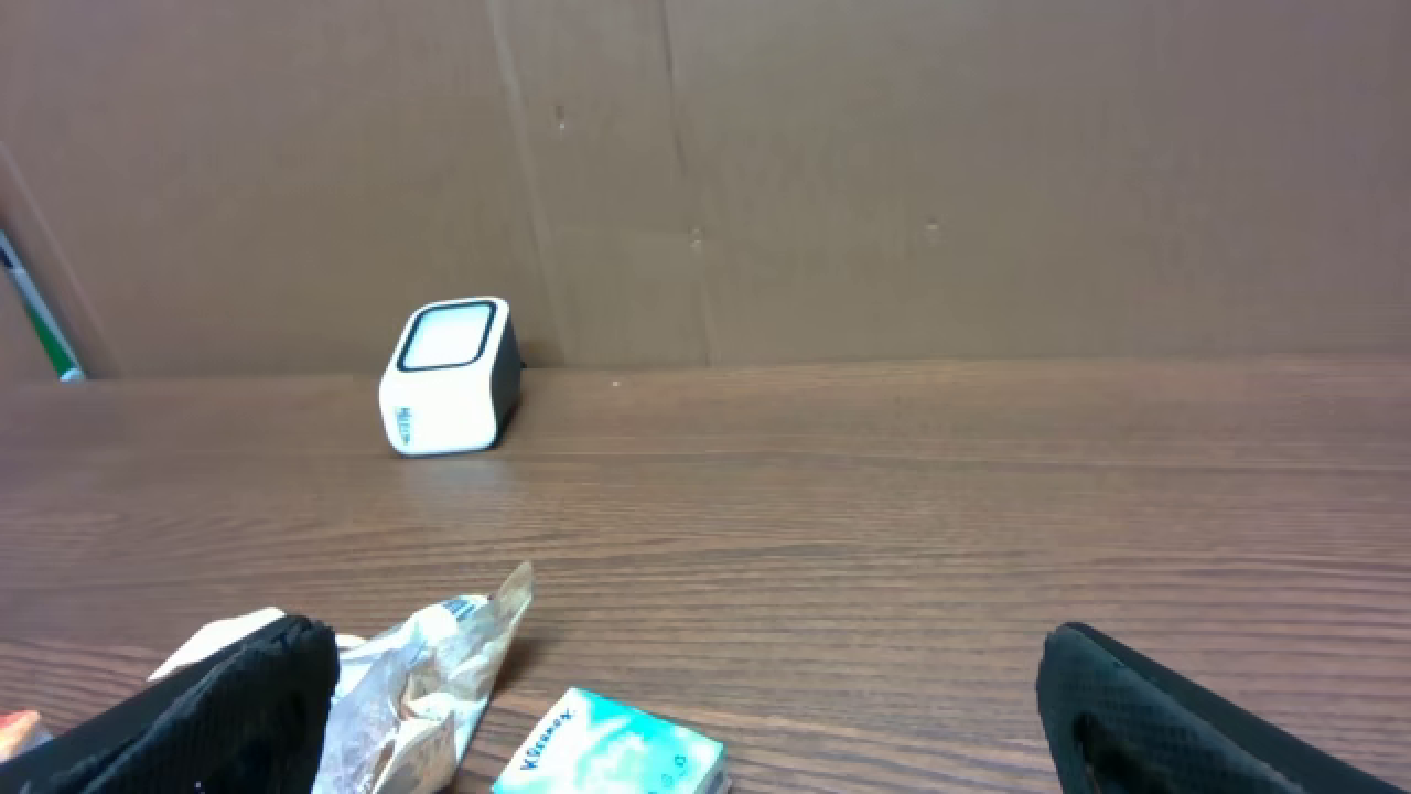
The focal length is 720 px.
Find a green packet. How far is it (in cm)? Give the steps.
Pixel: (600, 748)
Edges: (525, 741), (717, 741)
Apparent size = 717 − 525 = 192 px
Real size ≈ 7.5 cm
Depth = focal length × real size ÷ apparent size = 720 × 7.5 ÷ 192 = 28.1 cm
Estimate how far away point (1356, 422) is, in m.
0.442
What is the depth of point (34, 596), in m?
0.455
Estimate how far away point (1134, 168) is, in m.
0.506
